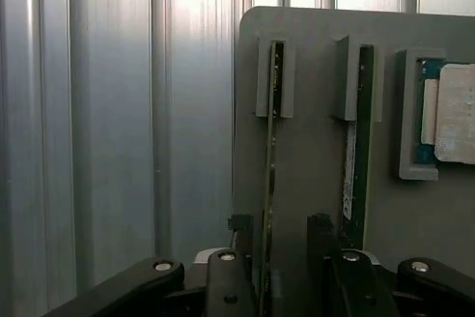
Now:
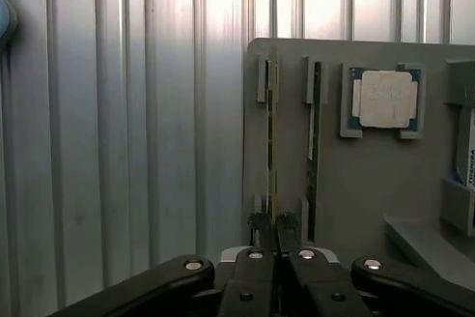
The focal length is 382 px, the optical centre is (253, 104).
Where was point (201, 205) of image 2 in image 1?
hidden
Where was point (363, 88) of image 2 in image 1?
[441, 95]
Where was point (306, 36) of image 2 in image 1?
[339, 7]
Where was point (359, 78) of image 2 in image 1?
[435, 78]
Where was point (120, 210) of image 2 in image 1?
[31, 294]
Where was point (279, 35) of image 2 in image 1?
[293, 5]
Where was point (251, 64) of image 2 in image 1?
[246, 51]
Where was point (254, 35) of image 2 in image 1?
[252, 6]
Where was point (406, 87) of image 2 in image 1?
out of view
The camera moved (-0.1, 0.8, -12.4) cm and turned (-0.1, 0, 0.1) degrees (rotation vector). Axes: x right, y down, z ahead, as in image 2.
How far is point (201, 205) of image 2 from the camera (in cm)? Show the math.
Match in image 1: hidden, so can't triangulate
Depth: about 31.2 cm
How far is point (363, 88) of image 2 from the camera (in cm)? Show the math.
Match in image 1: (441, 95)
Lens distortion: small
Without the rotation = (441, 95) rotated by (0.1, 0, -0.1) degrees = (441, 94)
Disparity in x = 441 - 363 = 78 px
Pixels from centre = 441 - 253 = 188 px
Depth = (focal length * move right - pixels from centre * move ahead) / disparity = (382 * (-0.1) - 188 * (-12.4)) / 78 = (-38.2 - (-2331.2)) / 78 = 2293 / 78 = 29.4 cm
